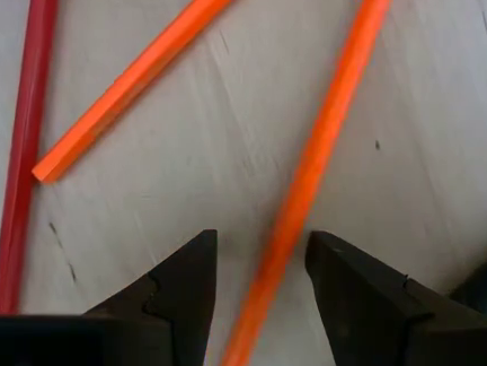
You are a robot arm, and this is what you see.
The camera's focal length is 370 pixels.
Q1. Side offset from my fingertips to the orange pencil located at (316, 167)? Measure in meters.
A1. Right: 0.010 meters

